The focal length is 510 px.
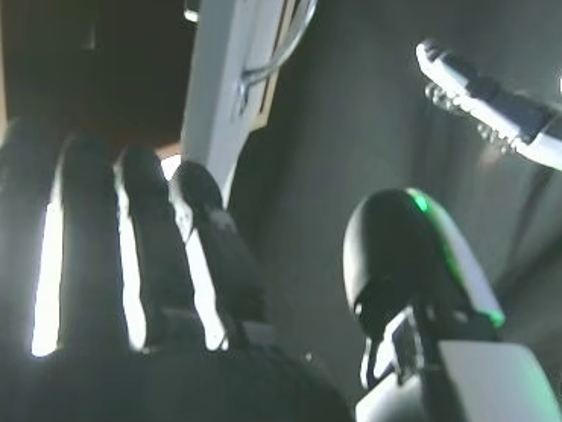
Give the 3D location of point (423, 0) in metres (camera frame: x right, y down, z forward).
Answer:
(0.236, -0.346, 0.916)

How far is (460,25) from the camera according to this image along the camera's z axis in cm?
89.6

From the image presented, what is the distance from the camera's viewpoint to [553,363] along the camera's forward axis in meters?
0.953

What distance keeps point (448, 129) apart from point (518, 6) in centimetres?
20.9

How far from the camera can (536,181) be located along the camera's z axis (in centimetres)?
89.7

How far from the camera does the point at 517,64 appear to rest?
0.869m

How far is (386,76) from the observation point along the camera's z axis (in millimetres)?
976

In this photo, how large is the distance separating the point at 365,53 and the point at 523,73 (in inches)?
10.69

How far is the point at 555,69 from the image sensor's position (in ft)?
2.771

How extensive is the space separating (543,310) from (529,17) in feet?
1.648

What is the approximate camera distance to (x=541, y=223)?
91.1 cm

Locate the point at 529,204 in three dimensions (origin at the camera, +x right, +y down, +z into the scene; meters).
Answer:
(0.436, -0.010, 0.913)

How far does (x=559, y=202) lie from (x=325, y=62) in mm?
492

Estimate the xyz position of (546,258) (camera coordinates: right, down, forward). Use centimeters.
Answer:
(47.7, 8.7, 91.9)

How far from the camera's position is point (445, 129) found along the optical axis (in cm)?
95.0

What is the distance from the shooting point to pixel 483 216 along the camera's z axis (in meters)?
0.956
